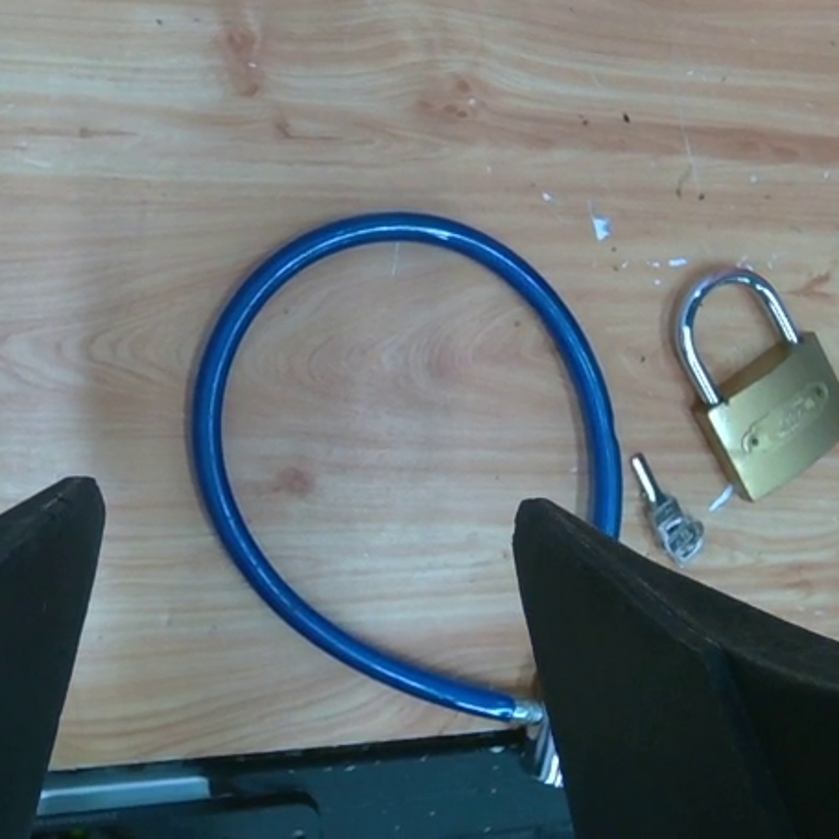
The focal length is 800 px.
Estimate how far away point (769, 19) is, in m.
0.355
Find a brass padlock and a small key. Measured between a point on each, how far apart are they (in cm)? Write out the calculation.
Brass padlock: at (775, 419), depth ≈ 35.5 cm
Small key: at (677, 530), depth ≈ 36.0 cm
Gap in the image plane ≈ 6.6 cm
Depth gap = 36.0 - 35.5 = 0.5 cm
Distance = √(gap in the image plane² + depth gap²) = √(6.6² + 0.5²) = 6.6 cm
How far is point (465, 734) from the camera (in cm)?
35.6
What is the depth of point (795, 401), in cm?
35.6
